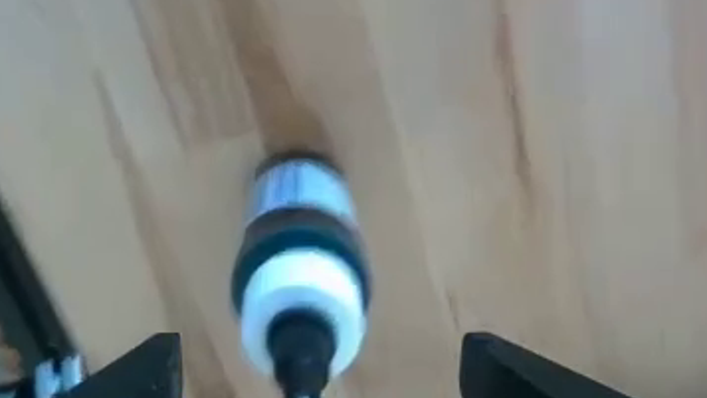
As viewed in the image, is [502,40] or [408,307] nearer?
[502,40]

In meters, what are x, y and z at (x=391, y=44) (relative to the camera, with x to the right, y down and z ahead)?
(0.011, -0.049, 0.216)

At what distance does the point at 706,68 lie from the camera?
22.7cm

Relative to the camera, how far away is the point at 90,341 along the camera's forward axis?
0.241 m

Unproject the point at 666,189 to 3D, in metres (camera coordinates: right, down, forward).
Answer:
(0.108, -0.003, 0.240)

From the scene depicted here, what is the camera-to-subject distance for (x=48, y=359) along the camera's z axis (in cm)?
24.1

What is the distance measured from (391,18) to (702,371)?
0.185 metres

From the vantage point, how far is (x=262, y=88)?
8.54 inches

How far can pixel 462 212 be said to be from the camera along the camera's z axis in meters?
0.237

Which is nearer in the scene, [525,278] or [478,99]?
[478,99]

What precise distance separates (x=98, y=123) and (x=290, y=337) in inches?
4.92

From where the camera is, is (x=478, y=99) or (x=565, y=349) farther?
(x=565, y=349)

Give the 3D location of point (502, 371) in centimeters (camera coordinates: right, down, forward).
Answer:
(2.0, 2.4, 9.0)

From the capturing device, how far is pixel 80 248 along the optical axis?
8.97 inches

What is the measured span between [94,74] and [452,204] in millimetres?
131

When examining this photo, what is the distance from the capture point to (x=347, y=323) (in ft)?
0.451

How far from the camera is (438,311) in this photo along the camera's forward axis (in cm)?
24.9

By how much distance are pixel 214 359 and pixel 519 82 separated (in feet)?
0.493

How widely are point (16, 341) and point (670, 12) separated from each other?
0.848ft

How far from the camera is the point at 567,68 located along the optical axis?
0.734 ft

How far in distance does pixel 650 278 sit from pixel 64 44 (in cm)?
22.3
